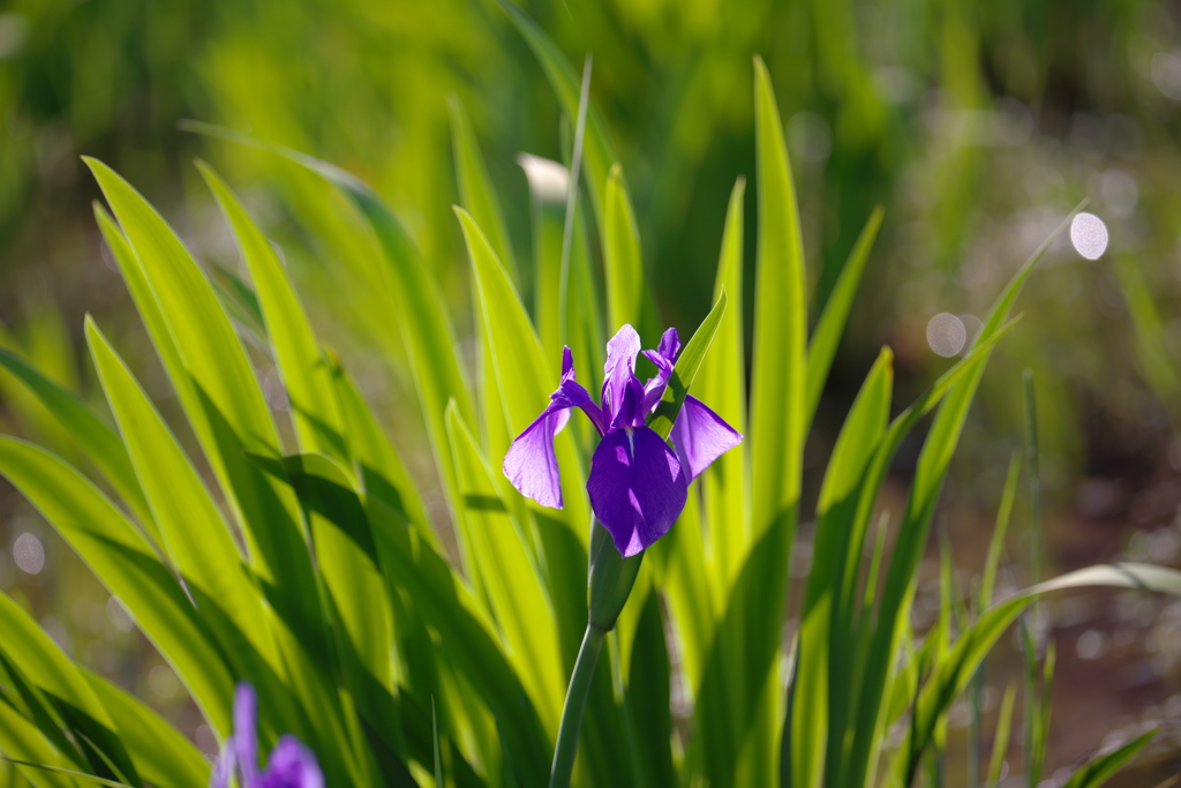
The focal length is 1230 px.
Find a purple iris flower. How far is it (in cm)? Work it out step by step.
Location: (625, 445)
Endpoints: (526, 495), (702, 405)
Size in the image = √((702 − 526)² + (495 − 405)²) = 198 px
True size ≈ 8.4 cm
Distance from the camera = focal length × true size ÷ size in the image = 1230 × 8.4 ÷ 198 = 52.2 cm
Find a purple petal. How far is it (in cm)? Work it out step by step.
Location: (636, 487)
Endpoints: (632, 428), (640, 549)
Size in the image = √((640 − 632)² + (549 − 428)²) = 121 px
True size ≈ 5.0 cm
Distance from the camera = focal length × true size ÷ size in the image = 1230 × 5.0 ÷ 121 = 50.8 cm
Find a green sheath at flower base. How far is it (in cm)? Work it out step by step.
Location: (608, 580)
Endpoints: (606, 530), (606, 631)
Size in the image = 631 − 530 = 101 px
True size ≈ 4.5 cm
Distance from the camera = focal length × true size ÷ size in the image = 1230 × 4.5 ÷ 101 = 54.8 cm
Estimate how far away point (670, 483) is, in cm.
50.5
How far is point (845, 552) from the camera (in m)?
0.766
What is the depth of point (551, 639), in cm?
76.8
